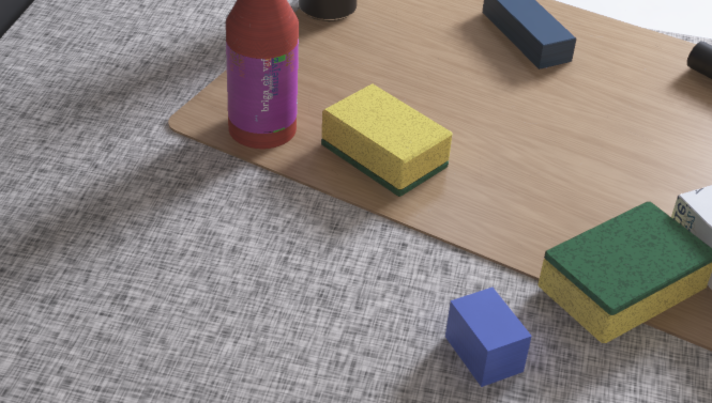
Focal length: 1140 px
Check whether the distance from the camera to the sponge seen at 385,139 exceeds 2 meters.
=> no
When you look at this picture and think about how far things are from the camera, which would you say is nearer, the block seen at 529,26 or the bottle seen at 261,60? Tell me briefly.
=> It looks like the bottle is nearer.
Estimate how far from the lens the spot at pixel 161,356 is. Tell me briefly.
=> Close to 0.719 meters.
